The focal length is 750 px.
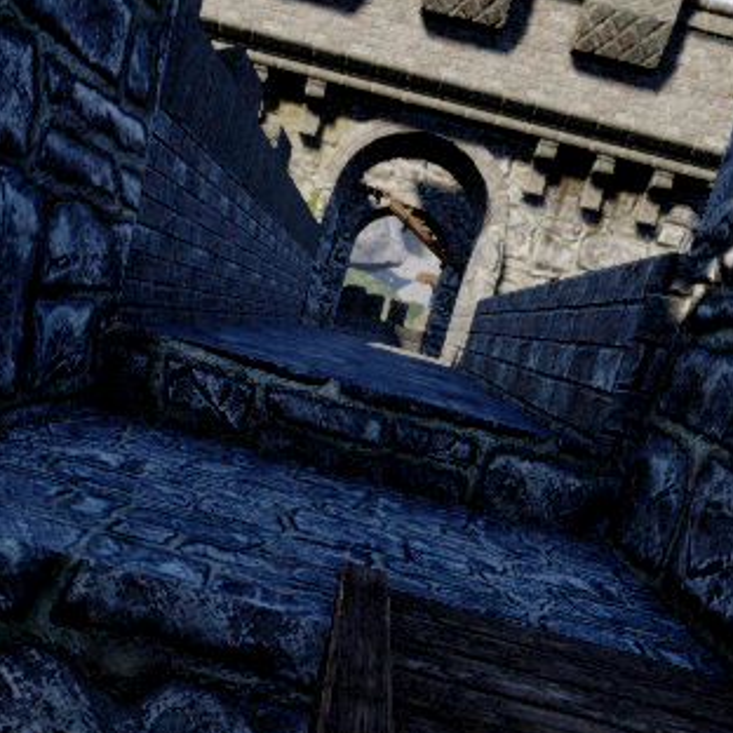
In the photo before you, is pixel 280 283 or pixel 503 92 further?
pixel 503 92

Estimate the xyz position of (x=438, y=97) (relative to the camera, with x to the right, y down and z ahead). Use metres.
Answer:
(1.15, -4.35, 13.30)

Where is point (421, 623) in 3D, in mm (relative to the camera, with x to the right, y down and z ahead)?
(158, 754, 2111)

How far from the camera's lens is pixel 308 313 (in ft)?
48.7

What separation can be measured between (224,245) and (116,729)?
4.80 m

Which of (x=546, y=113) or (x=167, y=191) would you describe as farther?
(x=546, y=113)

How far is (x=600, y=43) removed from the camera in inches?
504

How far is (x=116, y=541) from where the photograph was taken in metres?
2.18

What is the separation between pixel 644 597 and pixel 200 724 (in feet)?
6.44

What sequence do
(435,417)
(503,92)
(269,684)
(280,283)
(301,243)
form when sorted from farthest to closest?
(503,92) → (301,243) → (280,283) → (435,417) → (269,684)

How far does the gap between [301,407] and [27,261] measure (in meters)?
1.51

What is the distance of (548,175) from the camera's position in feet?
44.9

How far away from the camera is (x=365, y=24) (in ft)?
43.1

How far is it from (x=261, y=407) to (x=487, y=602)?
177 cm

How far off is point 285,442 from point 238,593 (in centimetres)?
186

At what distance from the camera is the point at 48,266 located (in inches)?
122

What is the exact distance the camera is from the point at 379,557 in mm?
2690

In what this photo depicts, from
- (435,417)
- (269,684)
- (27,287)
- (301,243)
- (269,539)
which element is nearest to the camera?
(269,684)

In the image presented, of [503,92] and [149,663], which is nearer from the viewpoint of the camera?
[149,663]

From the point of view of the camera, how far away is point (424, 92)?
13292 millimetres

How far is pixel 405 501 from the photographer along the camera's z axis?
367cm

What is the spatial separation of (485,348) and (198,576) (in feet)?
22.6

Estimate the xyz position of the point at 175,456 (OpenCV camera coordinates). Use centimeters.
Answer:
(-87, 42, 334)
